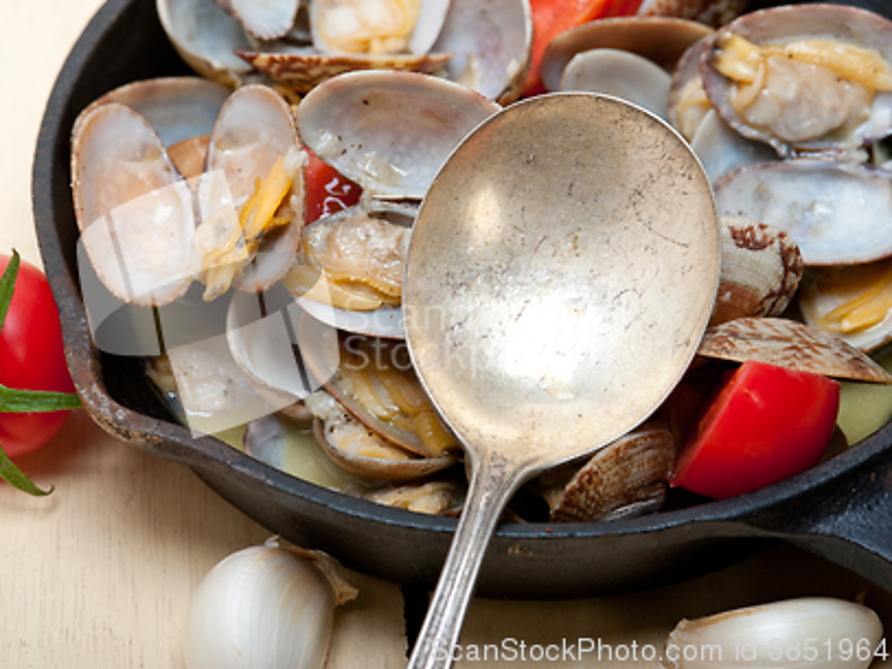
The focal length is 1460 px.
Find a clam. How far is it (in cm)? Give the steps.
Position in the image: (389, 178)
Edges: (336, 325), (406, 73)
Size in the image = sqrt((406 - 336)**2 + (325 - 73)**2) = 262 px
Physical size ~ 4.0 cm
Distance = focal length * physical size / size in the image = 1460 * 4.0 / 262 = 22.3 cm
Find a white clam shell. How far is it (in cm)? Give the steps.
Position in the image: (253, 161)
Edges: (248, 86), (275, 281)
Size in the image = sqrt((275 - 248)**2 + (281 - 86)**2) = 197 px
Physical size ~ 3.1 cm
Distance = focal length * physical size / size in the image = 1460 * 3.1 / 197 = 23.0 cm
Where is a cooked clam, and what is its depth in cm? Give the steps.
Position in the image: (183, 211)
Edges: (77, 216), (303, 187)
Size in the image = sqrt((303 - 77)**2 + (216 - 187)**2) = 228 px
Physical size ~ 3.6 cm
Distance = focal length * physical size / size in the image = 1460 * 3.6 / 228 = 23.1 cm
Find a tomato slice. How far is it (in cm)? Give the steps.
Position in the image: (759, 431)
Edges: (673, 485), (836, 382)
Size in the image = sqrt((836 - 673)**2 + (485 - 382)**2) = 193 px
Physical size ~ 2.7 cm
Distance = focal length * physical size / size in the image = 1460 * 2.7 / 193 = 20.4 cm
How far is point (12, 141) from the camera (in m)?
0.282
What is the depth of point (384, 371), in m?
0.226
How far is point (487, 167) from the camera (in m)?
0.215
